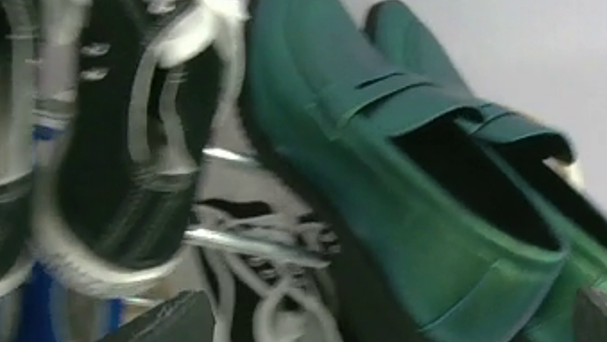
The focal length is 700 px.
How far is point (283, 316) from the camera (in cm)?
46.6
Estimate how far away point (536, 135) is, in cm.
42.3
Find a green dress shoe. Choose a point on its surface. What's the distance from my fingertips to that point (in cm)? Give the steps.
Where the fingertips would meet: pixel (389, 308), depth ≈ 14.9 cm
Green dress shoe: pixel (444, 262), depth ≈ 34.3 cm
Forward = object depth − fingertip depth = 34.3 − 14.9 = 19.4 cm
Right of the fingertips ≈ 2.8 cm
Down from the fingertips ≈ 0.3 cm
Total distance = √(forward² + right² + down²) = √(19.4² + 2.8² + 0.3²) = 19.6 cm
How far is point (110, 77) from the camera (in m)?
0.29
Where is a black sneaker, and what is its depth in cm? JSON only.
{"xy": [163, 65], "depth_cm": 29.9}
